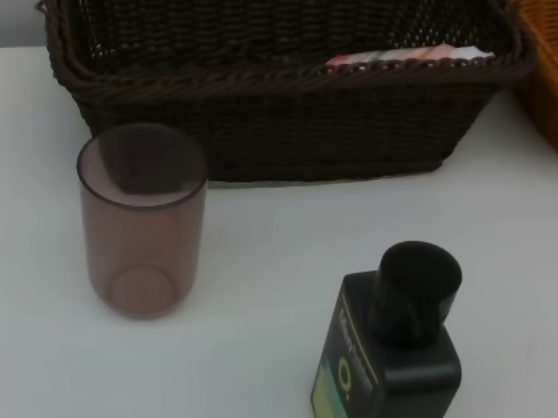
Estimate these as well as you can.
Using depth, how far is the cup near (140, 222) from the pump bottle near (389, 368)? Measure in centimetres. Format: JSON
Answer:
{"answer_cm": 14.3}
